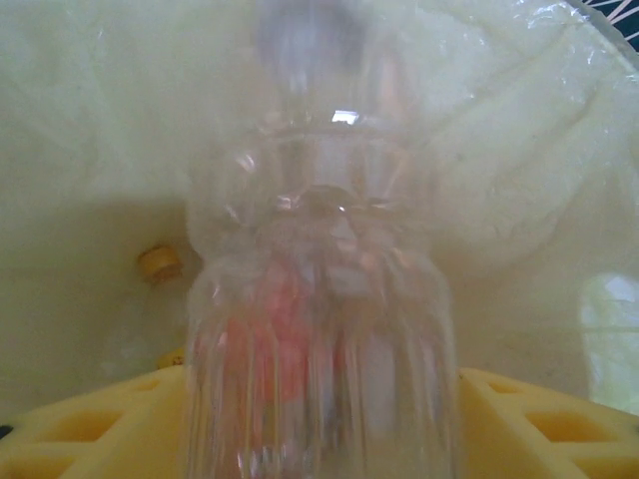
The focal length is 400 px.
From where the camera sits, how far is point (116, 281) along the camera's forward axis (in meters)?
0.290

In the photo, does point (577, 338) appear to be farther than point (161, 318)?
No

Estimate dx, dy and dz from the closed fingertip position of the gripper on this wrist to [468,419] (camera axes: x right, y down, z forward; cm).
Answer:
(3.1, 0.3, -1.1)

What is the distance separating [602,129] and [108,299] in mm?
305

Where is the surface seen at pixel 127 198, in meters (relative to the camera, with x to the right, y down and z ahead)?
(-0.109, -0.025, 0.225)

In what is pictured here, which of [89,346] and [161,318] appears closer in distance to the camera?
[89,346]

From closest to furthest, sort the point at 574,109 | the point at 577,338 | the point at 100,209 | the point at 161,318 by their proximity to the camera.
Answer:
the point at 574,109 < the point at 577,338 < the point at 100,209 < the point at 161,318

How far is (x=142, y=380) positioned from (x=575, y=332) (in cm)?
14.8

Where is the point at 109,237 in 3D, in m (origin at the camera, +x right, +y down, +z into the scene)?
(-0.130, -0.003, 0.246)

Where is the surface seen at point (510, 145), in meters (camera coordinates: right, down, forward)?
(0.075, -0.038, 0.153)

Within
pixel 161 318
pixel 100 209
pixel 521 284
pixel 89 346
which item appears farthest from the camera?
pixel 161 318

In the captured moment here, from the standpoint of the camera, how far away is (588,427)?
0.068 metres

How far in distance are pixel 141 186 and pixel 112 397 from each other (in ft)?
0.568

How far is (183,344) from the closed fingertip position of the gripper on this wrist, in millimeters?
230

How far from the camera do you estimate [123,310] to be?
30.4 cm

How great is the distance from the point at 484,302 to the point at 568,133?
8.5 cm

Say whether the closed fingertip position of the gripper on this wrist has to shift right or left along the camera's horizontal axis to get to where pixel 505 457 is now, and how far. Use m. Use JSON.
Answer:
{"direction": "right", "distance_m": 0.031}

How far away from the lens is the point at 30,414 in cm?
6.9

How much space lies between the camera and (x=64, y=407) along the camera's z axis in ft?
0.231

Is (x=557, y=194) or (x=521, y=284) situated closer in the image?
(x=557, y=194)

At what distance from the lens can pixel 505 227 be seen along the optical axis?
16.3cm

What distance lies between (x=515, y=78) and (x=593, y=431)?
4.66 inches

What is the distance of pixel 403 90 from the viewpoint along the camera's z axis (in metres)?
0.167

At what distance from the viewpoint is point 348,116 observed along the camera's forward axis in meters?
0.183

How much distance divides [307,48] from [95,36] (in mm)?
80

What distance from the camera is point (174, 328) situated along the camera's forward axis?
0.300m

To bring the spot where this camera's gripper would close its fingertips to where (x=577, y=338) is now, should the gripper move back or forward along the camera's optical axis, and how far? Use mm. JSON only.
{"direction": "forward", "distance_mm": 51}
